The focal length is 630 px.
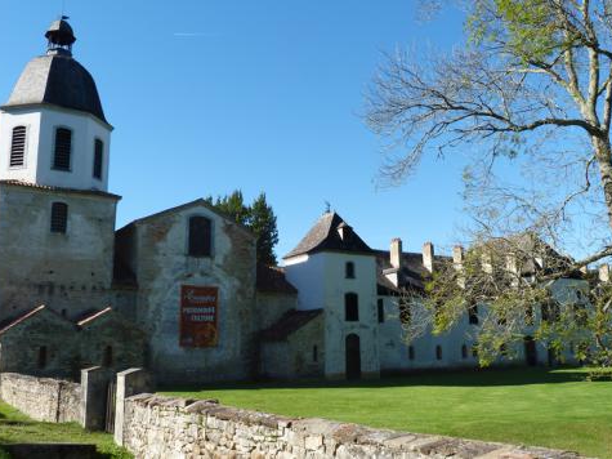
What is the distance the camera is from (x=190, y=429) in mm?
9403

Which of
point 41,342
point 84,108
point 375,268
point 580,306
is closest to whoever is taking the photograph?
point 580,306

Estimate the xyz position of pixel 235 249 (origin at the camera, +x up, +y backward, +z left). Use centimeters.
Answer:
(-107, -3406, 379)

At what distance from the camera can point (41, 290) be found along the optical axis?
28689mm

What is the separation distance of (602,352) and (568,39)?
672cm

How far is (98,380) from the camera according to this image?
47.1 ft

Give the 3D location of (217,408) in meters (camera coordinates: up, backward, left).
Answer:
(-2.54, -9.07, 1.26)

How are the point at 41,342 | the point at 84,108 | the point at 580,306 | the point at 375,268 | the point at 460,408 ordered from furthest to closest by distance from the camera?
the point at 375,268 > the point at 84,108 > the point at 41,342 > the point at 460,408 > the point at 580,306

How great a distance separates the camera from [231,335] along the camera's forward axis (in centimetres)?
3294

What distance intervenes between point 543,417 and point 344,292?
66.9 feet

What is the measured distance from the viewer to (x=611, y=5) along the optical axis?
13960 millimetres

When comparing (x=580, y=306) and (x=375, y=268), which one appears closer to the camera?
(x=580, y=306)

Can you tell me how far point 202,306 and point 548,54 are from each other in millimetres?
22674

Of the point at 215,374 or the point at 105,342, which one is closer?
the point at 105,342

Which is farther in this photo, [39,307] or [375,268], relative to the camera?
[375,268]

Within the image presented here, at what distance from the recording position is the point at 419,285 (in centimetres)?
4101

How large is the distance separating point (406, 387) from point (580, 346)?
57.2 feet

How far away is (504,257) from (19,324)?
64.2 ft

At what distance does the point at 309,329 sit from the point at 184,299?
6666 millimetres

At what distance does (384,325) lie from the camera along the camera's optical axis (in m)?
39.7

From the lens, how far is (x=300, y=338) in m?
33.0

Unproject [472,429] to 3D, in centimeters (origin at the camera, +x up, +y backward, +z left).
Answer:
(-429, -1344, -356)

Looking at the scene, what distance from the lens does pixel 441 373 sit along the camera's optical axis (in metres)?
39.8
